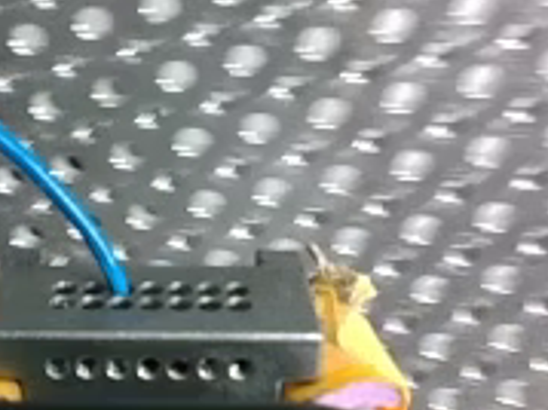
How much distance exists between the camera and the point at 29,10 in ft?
0.848

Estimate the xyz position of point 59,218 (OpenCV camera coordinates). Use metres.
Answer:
(-0.067, 0.004, 0.283)

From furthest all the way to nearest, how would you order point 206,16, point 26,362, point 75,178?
point 75,178 → point 206,16 → point 26,362

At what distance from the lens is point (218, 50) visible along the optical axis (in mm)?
259

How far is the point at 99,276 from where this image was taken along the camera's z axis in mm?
123

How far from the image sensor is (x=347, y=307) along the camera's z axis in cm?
13.1

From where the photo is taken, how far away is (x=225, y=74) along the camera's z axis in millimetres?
262

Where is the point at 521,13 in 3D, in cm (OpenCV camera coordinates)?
(6.3, -4.9, 25.1)

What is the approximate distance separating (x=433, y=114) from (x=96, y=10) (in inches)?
3.86

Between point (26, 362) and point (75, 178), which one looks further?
point (75, 178)

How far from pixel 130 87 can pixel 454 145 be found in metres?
0.093

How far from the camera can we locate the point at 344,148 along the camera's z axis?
268mm

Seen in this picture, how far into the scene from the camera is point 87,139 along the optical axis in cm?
27.3

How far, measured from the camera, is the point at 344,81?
0.260 m

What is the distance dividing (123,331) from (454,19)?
167 mm

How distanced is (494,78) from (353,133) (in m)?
0.039

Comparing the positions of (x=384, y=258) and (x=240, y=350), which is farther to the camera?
(x=384, y=258)
